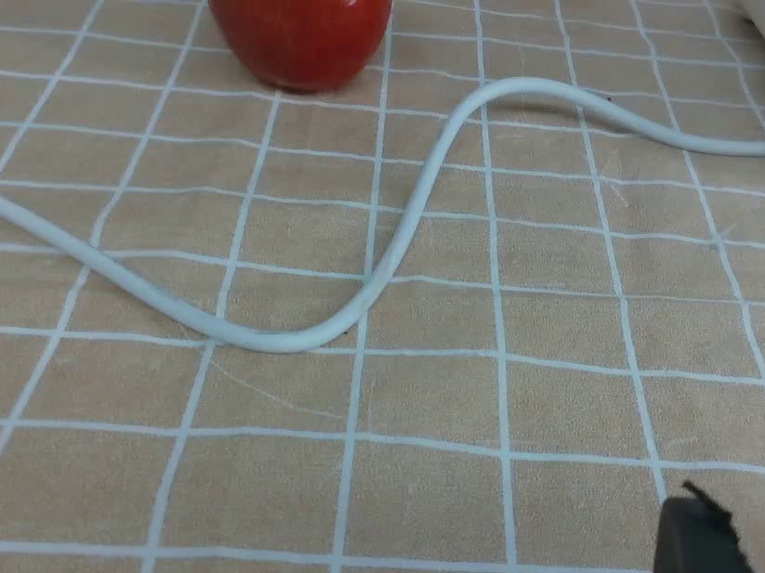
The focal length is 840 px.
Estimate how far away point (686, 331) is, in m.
0.312
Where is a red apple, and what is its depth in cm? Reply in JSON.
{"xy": [299, 37], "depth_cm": 36.1}
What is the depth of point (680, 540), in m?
0.100
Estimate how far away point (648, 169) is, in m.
0.386
